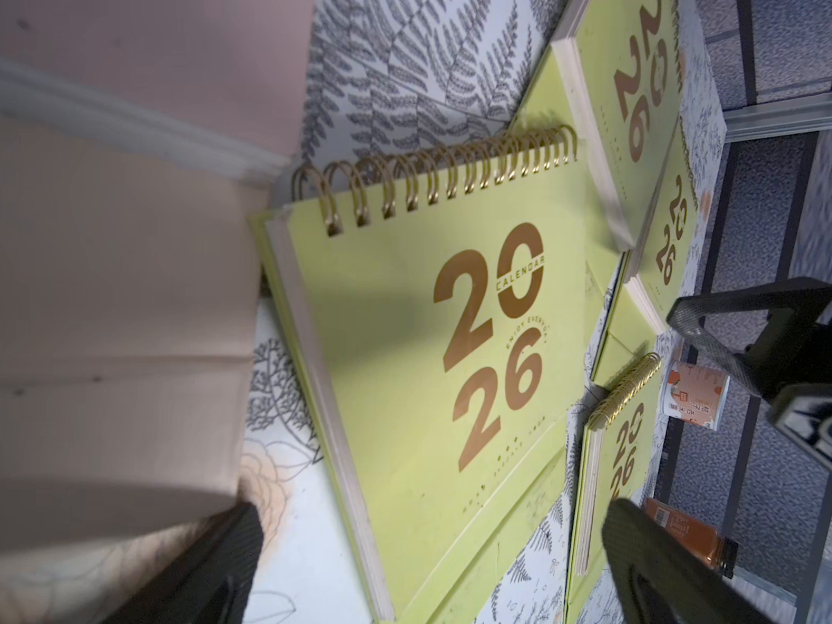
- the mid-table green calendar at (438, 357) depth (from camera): 0.122 m.
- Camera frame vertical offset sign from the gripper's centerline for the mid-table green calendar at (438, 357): Up.
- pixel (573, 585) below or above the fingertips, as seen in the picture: Below.
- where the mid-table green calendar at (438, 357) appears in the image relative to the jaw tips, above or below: Above.
